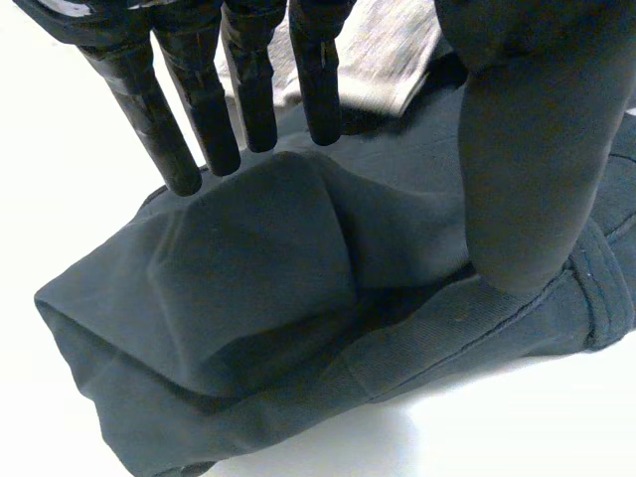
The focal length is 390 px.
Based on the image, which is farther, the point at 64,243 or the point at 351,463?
the point at 64,243

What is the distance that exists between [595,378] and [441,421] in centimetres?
10.9

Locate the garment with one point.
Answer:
(259, 299)

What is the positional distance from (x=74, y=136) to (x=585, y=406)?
0.69 meters

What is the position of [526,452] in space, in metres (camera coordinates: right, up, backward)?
(0.131, -0.133, -0.244)

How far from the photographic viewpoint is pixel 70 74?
0.59 m

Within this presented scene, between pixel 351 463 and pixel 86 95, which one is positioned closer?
pixel 351 463

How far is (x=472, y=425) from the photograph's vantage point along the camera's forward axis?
0.26m

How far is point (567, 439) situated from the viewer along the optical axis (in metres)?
0.24

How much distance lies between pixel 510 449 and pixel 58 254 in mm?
454

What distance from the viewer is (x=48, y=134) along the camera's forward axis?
59.0cm

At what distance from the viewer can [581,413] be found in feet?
0.83

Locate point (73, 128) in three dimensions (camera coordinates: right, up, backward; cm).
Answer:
(-37.9, 17.5, -59.7)

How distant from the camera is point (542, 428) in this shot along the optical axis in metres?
0.25

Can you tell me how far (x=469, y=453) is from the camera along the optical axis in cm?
24.8

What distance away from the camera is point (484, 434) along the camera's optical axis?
0.830 ft

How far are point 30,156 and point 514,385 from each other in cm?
67.6
